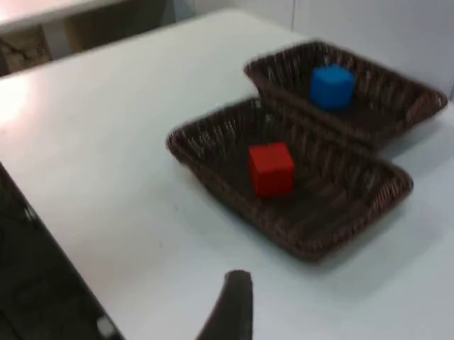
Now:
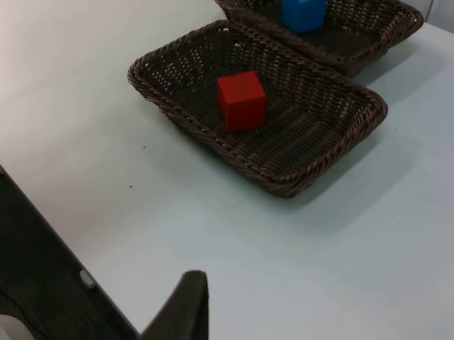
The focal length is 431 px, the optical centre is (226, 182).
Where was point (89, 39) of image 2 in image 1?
[132, 108]
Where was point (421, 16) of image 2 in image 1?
[444, 95]
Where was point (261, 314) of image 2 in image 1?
out of view
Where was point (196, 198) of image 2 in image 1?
[223, 261]
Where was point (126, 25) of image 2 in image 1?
[166, 97]
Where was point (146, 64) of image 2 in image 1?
[183, 132]
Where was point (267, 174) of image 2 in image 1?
[294, 240]
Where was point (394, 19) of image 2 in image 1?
[419, 99]
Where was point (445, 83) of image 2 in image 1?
out of view
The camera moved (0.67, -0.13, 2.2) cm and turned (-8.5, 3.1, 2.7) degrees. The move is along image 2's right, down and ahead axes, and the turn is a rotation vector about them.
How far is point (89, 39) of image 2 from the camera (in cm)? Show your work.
Same point in image 1: (132, 108)
Lens distortion: small
Without the rotation = (132, 108) rotated by (8.5, -3.1, -2.7) degrees = (98, 44)
Parallax in x = 98 - 89 = 9 px, too small to triangulate
Depth ~ 71.9 cm
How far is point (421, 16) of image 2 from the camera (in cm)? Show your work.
Same point in image 1: (444, 95)
Lens distortion: small
Without the rotation = (444, 95) rotated by (8.5, -3.1, -2.7) degrees = (418, 19)
Parallax in x = 418 - 421 = -3 px, too small to triangulate
Depth ~ 61.6 cm
